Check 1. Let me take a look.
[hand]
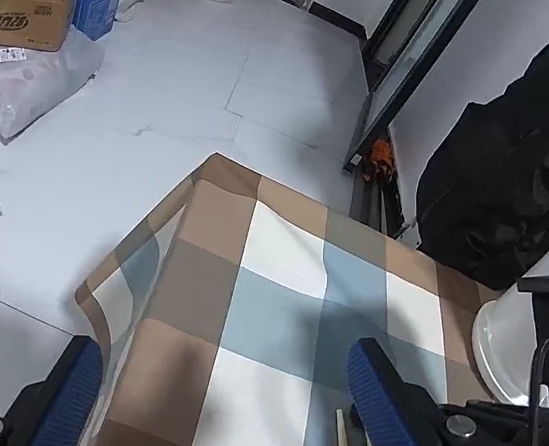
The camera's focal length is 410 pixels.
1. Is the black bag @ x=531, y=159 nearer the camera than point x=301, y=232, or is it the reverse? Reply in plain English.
Point x=301, y=232 is nearer.
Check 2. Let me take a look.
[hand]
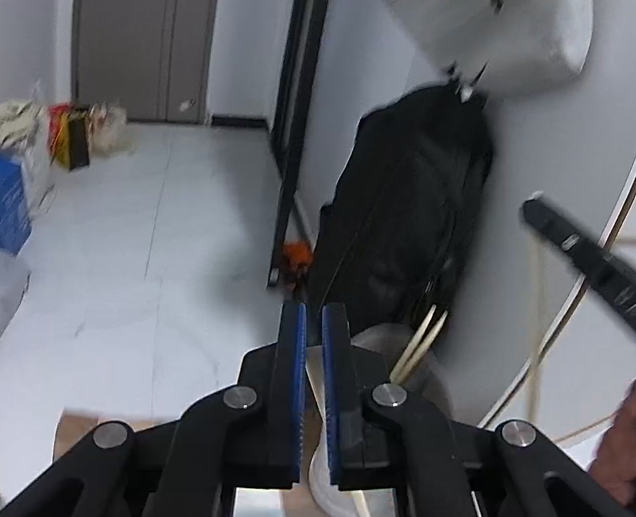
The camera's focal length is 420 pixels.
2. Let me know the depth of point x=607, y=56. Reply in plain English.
Point x=607, y=56 sits about 313 millimeters away.
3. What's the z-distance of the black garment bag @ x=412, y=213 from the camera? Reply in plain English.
Its depth is about 483 millimeters.
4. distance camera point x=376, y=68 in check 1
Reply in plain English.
The camera is 1913 millimeters from point x=376, y=68 in check 1.
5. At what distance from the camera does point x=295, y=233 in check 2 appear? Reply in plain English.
Roughly 1483 millimeters.
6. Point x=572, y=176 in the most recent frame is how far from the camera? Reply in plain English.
Depth: 386 millimeters.
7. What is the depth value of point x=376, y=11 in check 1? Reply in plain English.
2159 millimeters or so.
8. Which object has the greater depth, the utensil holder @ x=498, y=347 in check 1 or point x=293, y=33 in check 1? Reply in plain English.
Point x=293, y=33 in check 1 is further away.
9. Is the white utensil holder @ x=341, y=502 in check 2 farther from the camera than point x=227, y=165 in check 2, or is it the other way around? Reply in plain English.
Point x=227, y=165 in check 2 is the farther one.
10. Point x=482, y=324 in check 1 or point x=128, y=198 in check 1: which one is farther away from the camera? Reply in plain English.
Farther: point x=128, y=198 in check 1
